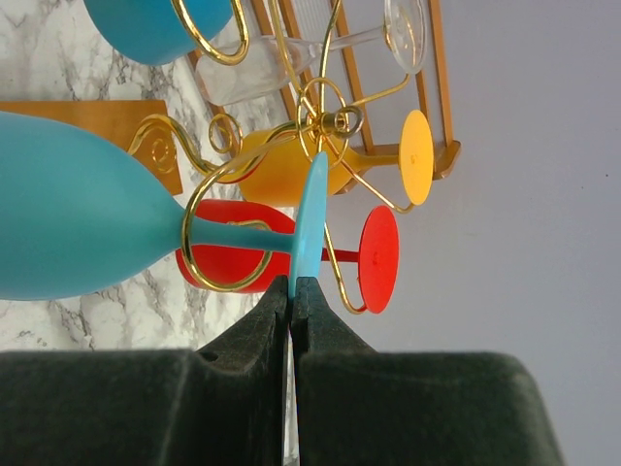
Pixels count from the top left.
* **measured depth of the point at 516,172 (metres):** 0.572
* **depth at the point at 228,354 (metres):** 0.075
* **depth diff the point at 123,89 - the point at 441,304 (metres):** -0.191
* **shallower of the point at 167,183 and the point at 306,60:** point at 306,60
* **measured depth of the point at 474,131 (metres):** 0.602
